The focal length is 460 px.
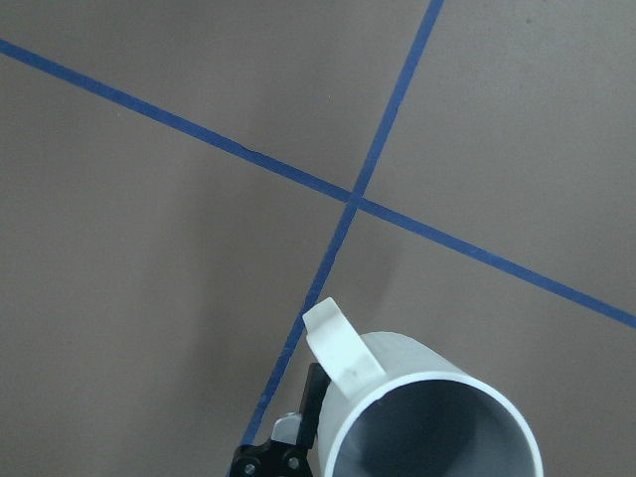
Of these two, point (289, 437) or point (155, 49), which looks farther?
point (155, 49)

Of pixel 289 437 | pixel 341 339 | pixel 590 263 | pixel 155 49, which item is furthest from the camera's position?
pixel 590 263

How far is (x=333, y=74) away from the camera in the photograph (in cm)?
34.6

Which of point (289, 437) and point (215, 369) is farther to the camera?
point (215, 369)

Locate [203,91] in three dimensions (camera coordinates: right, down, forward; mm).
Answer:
(-86, -111, 345)

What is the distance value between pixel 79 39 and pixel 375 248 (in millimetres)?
270

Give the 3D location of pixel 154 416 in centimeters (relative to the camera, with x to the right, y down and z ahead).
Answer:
(-13.4, 14.3, 37.6)

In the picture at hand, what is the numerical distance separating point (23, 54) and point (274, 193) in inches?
8.25

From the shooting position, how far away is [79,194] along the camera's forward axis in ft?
1.154

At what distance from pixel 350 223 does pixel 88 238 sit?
0.202 meters

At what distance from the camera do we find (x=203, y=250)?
0.360m

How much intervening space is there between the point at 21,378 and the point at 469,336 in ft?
1.188

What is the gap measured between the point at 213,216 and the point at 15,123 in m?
0.161

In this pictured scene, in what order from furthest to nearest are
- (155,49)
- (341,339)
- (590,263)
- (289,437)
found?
1. (590,263)
2. (155,49)
3. (289,437)
4. (341,339)

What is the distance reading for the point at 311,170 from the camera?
35.5 centimetres

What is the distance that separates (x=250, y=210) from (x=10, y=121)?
190 mm

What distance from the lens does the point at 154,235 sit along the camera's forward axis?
0.357 m

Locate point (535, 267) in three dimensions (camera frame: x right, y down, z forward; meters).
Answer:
(0.173, 0.021, 0.369)

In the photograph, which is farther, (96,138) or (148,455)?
(148,455)

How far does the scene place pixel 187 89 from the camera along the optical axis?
34.4cm

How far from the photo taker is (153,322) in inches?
14.42

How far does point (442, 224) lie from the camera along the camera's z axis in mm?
363

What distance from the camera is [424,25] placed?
1.126 ft
